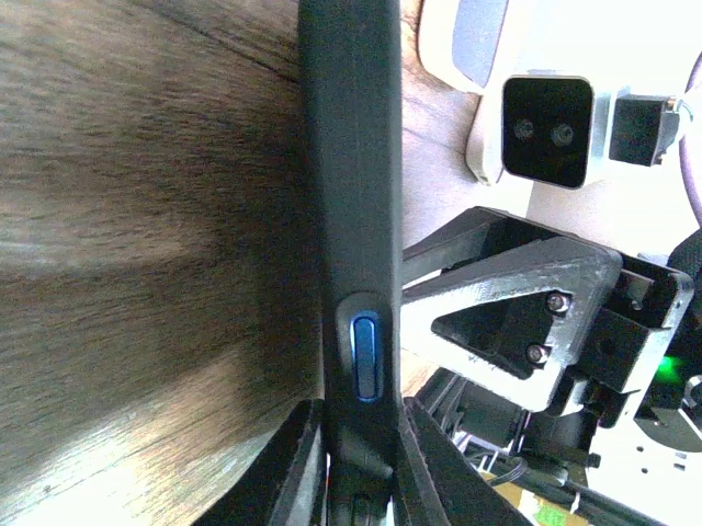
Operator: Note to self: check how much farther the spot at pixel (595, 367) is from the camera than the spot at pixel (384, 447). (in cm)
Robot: roughly 8.4 centimetres
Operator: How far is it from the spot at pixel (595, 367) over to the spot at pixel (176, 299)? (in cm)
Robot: roughly 15.2 centimetres
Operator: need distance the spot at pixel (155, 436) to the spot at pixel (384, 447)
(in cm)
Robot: roughly 5.4 centimetres
